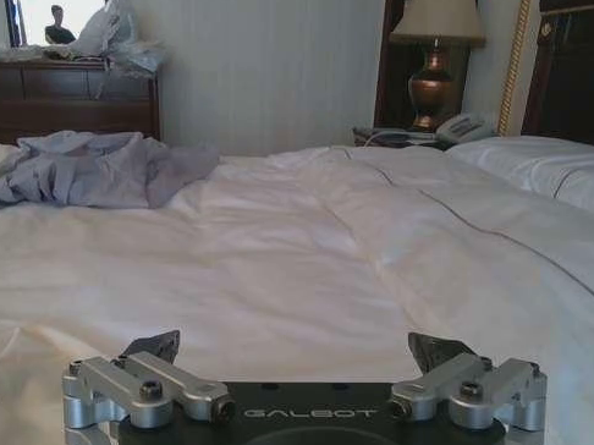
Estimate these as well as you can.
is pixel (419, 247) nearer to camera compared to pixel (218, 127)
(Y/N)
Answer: Y
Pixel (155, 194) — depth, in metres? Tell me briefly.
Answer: Approximately 1.02 metres.
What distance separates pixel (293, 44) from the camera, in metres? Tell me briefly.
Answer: Its depth is about 3.39 metres.
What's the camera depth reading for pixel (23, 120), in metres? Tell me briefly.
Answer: Approximately 2.73 metres.
